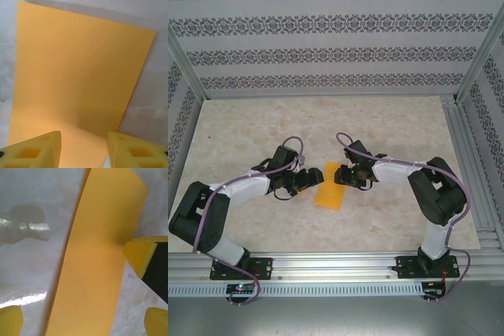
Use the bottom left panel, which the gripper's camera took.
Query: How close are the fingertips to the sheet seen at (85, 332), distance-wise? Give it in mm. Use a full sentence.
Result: The sheet seen at (85, 332) is located 100 millimeters from the end effector's fingertips.
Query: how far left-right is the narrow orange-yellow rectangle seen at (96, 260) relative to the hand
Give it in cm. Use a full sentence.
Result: The horizontal offset in the image from the tool tip to the narrow orange-yellow rectangle seen at (96, 260) is 1.4 centimeters right.
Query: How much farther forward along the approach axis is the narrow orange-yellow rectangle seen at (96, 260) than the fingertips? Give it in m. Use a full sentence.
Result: To be level with the narrow orange-yellow rectangle seen at (96, 260), the gripper must still advance 0.077 meters.
